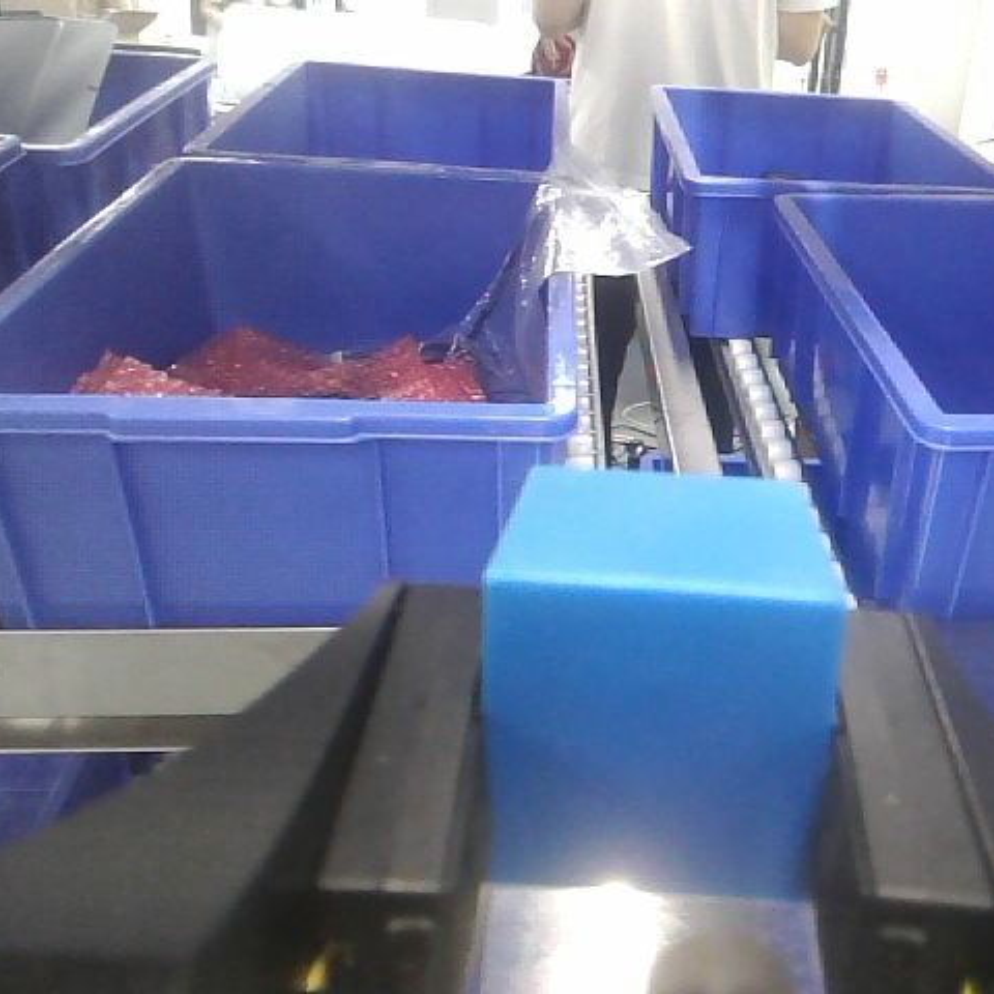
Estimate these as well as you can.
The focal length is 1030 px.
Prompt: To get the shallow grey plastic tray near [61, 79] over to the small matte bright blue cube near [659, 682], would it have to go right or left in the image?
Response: right

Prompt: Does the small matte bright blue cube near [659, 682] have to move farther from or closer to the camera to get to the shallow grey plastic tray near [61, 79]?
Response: farther

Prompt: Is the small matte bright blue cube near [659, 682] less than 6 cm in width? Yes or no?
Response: yes

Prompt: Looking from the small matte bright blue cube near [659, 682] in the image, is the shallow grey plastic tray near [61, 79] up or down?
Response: up

